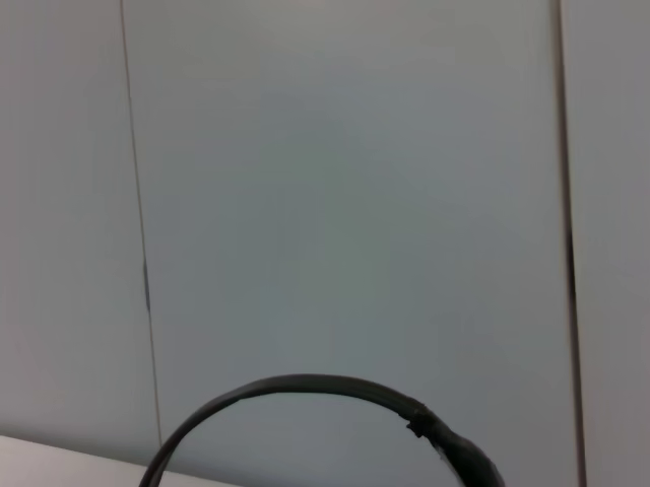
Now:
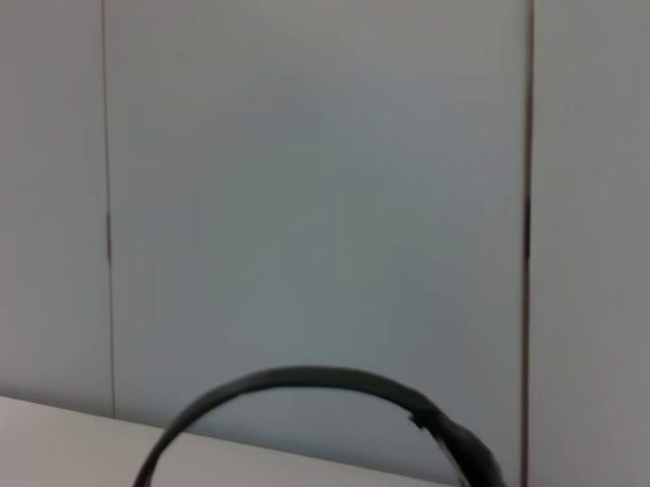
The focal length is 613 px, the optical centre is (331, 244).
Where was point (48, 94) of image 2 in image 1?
[81, 150]
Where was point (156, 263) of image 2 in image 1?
[194, 312]
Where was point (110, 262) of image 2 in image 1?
[149, 313]
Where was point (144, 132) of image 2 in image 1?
[174, 182]
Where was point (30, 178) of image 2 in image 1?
[70, 232]
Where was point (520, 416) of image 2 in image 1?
[579, 467]
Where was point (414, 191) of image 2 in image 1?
[448, 230]
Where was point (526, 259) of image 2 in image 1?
[574, 298]
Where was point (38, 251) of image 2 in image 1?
[81, 304]
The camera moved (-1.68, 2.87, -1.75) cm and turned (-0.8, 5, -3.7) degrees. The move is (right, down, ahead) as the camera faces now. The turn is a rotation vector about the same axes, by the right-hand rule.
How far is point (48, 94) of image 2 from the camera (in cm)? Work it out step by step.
Match in image 1: (81, 150)
Lens distortion: small
Corrected for the turn = (81, 150) rotated by (0.8, -5, 3.7) degrees = (23, 119)
Parallax in x = 23 - 48 = -25 px
Pixels from centre = 23 - 331 = -308 px
Depth = (focal length * move right - pixels from centre * move ahead) / parallax = (613 * (-1.68) - (-308) * (-1.75)) / (-25) = (-1029.84 - 539) / (-25) = -1568.84 / (-25) = 62.8 cm
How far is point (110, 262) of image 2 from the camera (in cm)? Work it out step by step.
Match in image 1: (149, 313)
Lens distortion: small
Corrected for the turn = (149, 313) rotated by (0.8, -5, 3.7) degrees = (85, 292)
Parallax in y = 292 - 262 = 30 px
Pixels from centre = 292 - 244 = 48 px
Depth = (focal length * move down - pixels from centre * move ahead) / parallax = (613 * 2.87 - 48 * (-1.75)) / 30 = (1759.31 - (-84)) / 30 = 1843.31 / 30 = 61.4 cm
